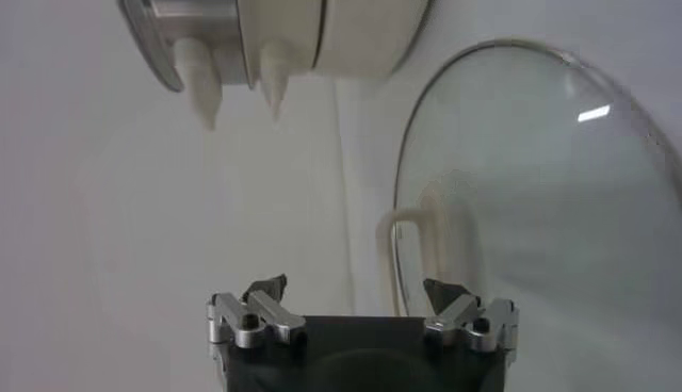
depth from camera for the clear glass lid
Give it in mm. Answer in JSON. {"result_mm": 181}
